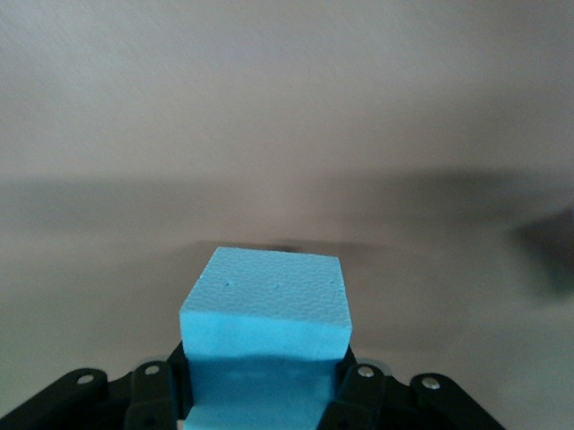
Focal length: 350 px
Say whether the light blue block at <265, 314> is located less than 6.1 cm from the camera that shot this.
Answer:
Nope
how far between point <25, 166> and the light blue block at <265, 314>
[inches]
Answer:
The distance is about 6.6 in.
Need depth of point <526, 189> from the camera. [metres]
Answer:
Approximately 0.203 m.
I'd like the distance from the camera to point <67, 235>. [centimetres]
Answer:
Its depth is about 20.5 cm.
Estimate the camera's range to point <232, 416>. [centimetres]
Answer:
It's 13.4 cm away.
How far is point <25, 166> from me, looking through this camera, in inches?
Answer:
I'd estimate 7.6 in.
